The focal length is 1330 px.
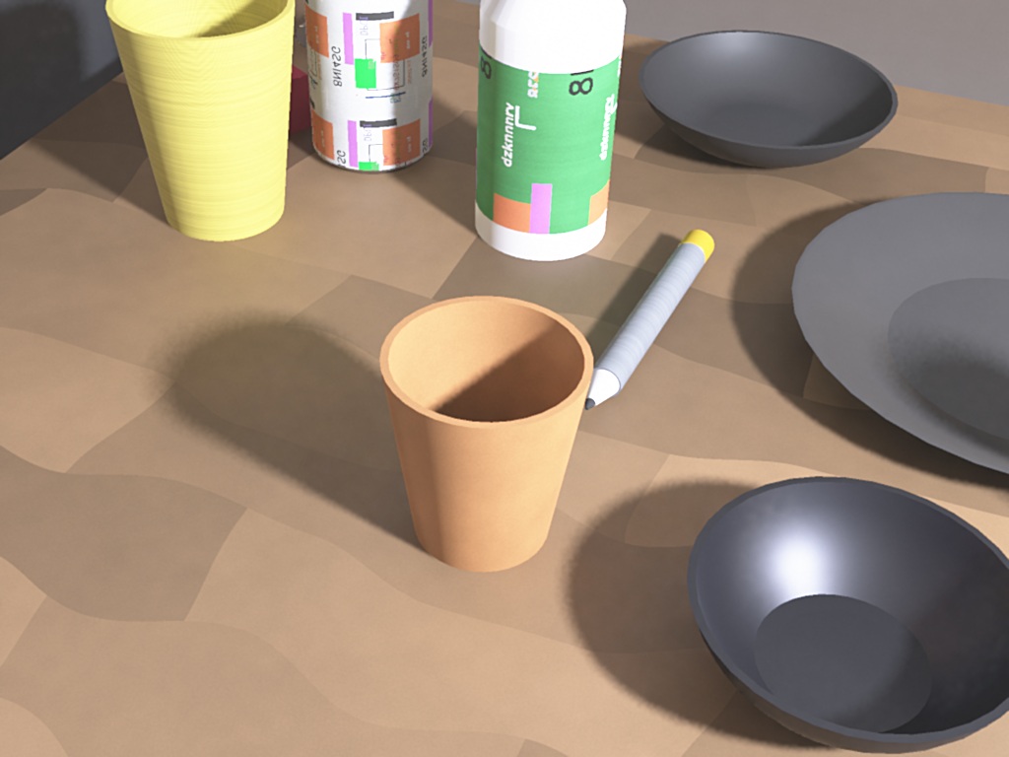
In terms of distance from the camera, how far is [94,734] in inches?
17.24

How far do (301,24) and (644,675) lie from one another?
55.3cm

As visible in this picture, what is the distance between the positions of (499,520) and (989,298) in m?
0.30

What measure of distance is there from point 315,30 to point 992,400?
37.4cm

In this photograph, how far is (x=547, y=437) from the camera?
453mm

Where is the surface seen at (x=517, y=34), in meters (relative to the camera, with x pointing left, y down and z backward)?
(-0.006, -0.153, -0.592)

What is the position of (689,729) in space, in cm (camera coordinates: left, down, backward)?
(-6.2, 11.8, -44.7)

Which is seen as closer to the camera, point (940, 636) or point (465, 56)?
point (940, 636)

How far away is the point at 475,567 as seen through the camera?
1.632 ft

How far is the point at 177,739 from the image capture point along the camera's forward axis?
437 mm

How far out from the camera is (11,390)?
57.2 cm

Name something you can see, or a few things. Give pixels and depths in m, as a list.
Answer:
- bowl [855, 613]: 0.484 m

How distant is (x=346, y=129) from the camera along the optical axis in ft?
2.30

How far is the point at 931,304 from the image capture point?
2.092 ft

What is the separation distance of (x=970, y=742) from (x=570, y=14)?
0.34 meters

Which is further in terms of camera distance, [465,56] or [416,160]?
[465,56]

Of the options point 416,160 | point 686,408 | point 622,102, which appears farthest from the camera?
point 622,102

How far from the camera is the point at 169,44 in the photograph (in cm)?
58.8
